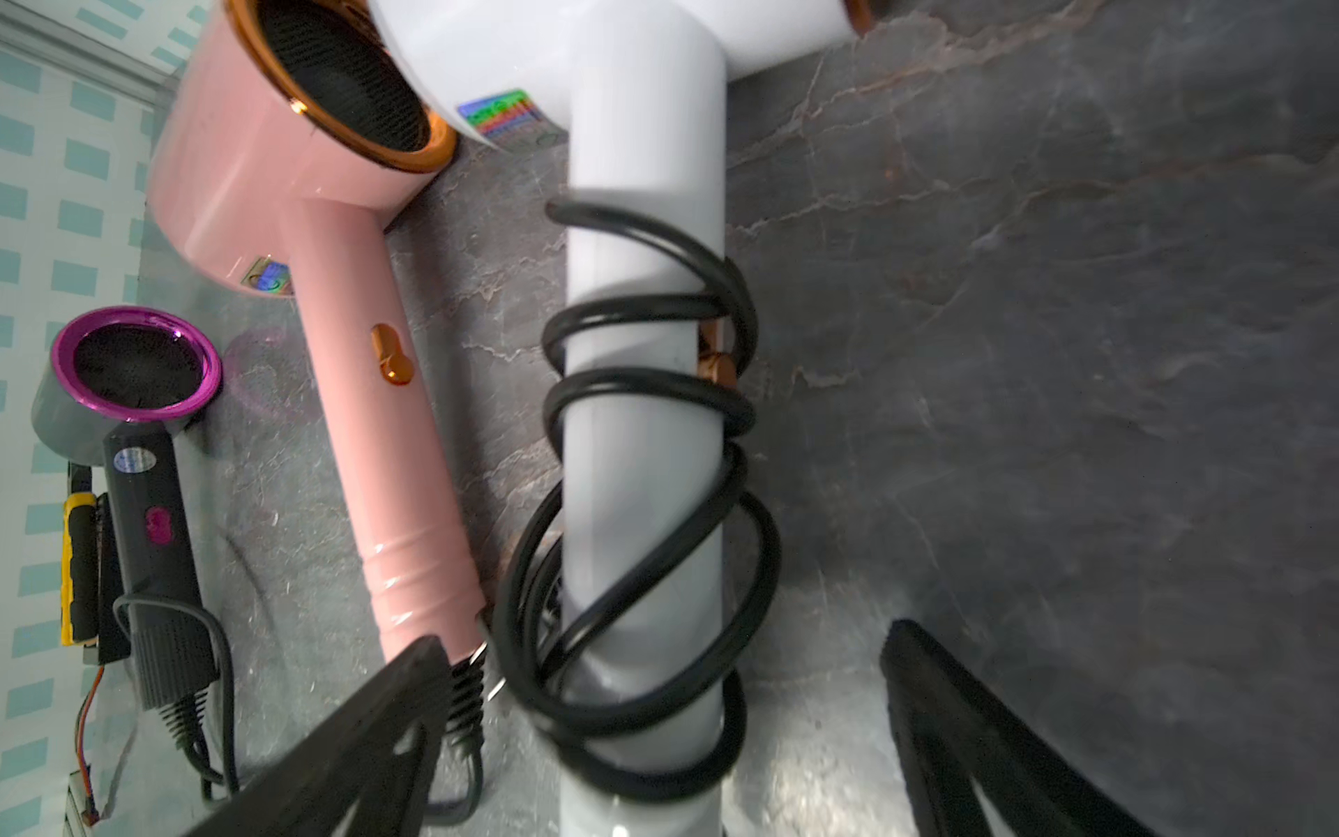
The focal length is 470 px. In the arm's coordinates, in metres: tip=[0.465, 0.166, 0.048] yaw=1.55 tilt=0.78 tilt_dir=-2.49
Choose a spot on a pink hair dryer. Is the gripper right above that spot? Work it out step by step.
Pink hair dryer: at (304, 144)
Where the gripper would land: (662, 672)
Error right in the image ≈ -0.122 m
Error up in the image ≈ 0.133 m
Image right, in the arm's axes = (cos(yaw), sin(yaw)) = (cos(1.55), sin(1.55)) = (0.021, 1.000)
Image up, in the arm's axes = (-sin(yaw), cos(yaw)) = (-1.000, 0.021)
Move = error right × image right + error up × image up = -0.122 × (0.021, 1.000) + 0.133 × (-1.000, 0.021) = (-0.136, -0.119) m
Goal = tip + move = (0.465, 0.166) + (-0.136, -0.119) = (0.329, 0.047) m
Length of the move = √((-0.136)² + (-0.119)²) = 0.181 m
Lined up (within 0.02 m)? 0.181 ≥ 0.02, so no
